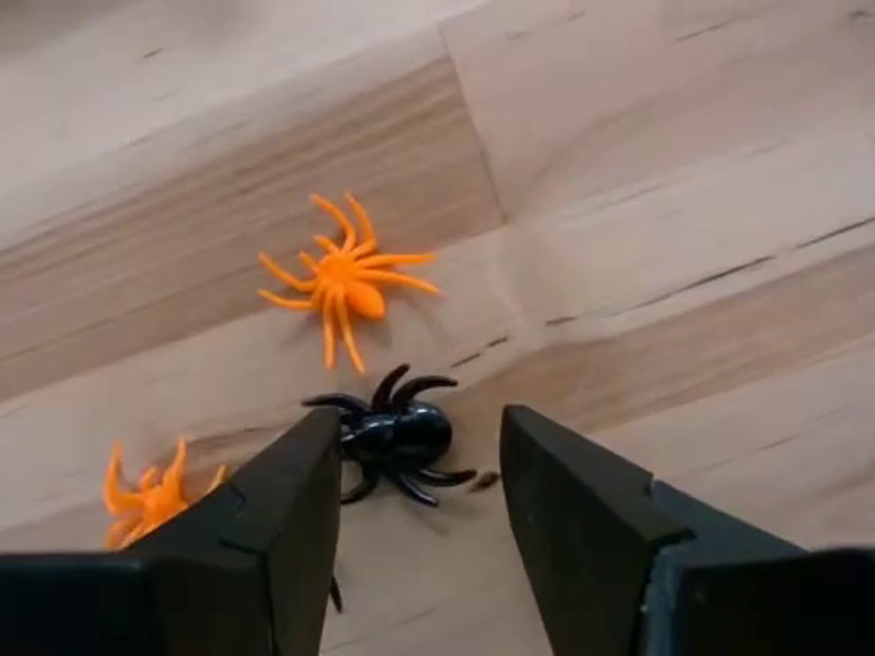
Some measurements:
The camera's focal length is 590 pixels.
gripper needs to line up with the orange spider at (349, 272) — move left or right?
Left.
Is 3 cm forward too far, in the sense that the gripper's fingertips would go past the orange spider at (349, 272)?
Yes.
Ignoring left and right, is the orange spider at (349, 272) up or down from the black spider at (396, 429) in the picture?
Up.
